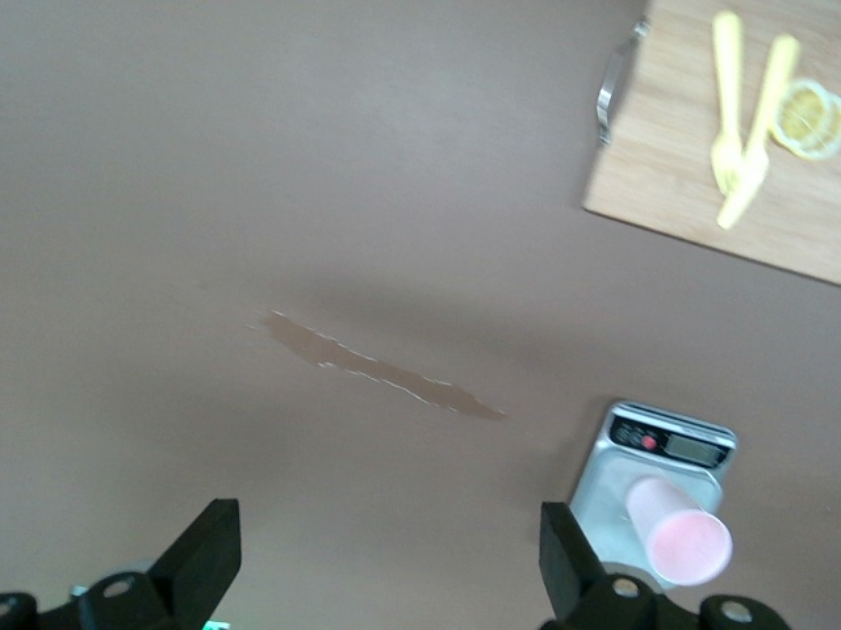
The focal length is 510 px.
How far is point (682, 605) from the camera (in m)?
0.622
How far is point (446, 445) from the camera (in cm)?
57.6
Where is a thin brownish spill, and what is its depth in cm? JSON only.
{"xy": [317, 348], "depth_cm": 55.1}
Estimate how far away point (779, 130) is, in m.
0.484
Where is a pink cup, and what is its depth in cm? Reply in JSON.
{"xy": [687, 544], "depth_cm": 46.3}
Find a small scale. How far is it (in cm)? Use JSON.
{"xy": [644, 440], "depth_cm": 54.8}
